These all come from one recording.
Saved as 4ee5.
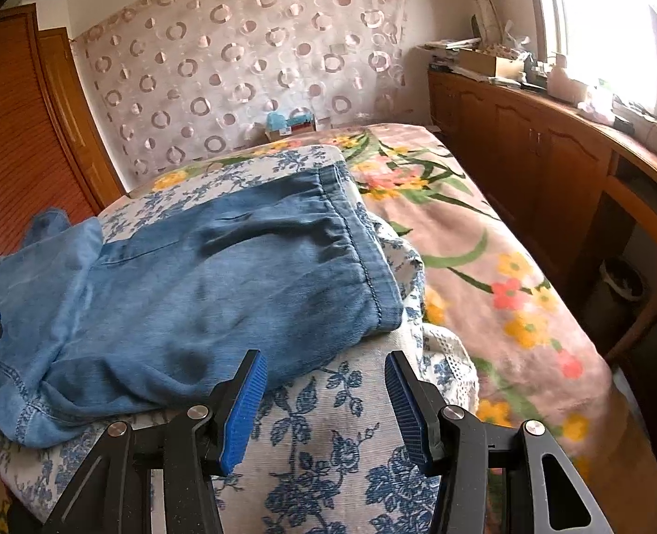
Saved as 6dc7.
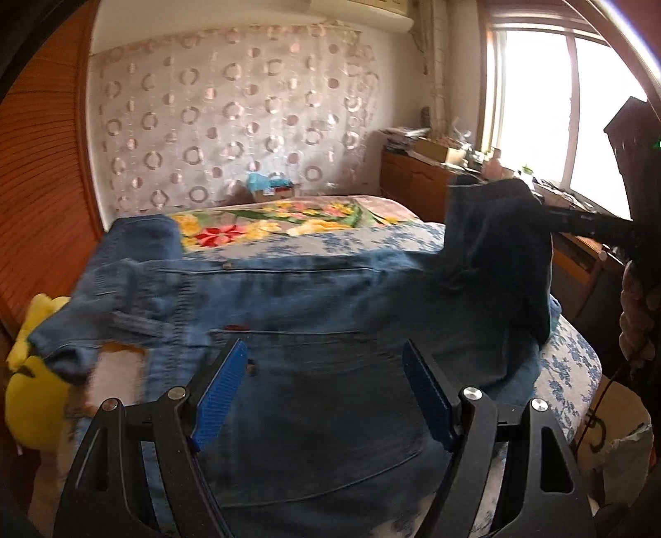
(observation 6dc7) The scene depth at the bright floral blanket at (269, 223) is 104.6 centimetres.
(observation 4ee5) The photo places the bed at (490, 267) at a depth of 50.1 centimetres.
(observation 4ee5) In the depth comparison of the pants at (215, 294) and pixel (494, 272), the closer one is the pants at (215, 294).
